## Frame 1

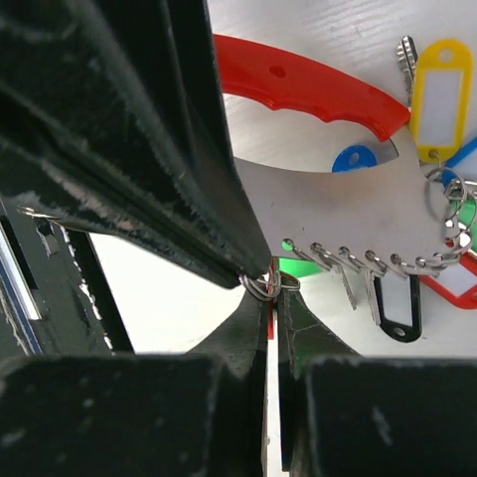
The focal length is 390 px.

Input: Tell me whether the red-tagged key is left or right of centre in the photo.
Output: right
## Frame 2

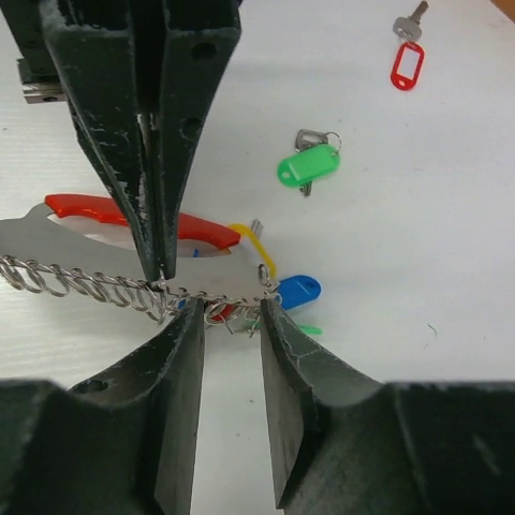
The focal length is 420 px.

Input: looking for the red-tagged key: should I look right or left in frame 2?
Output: right
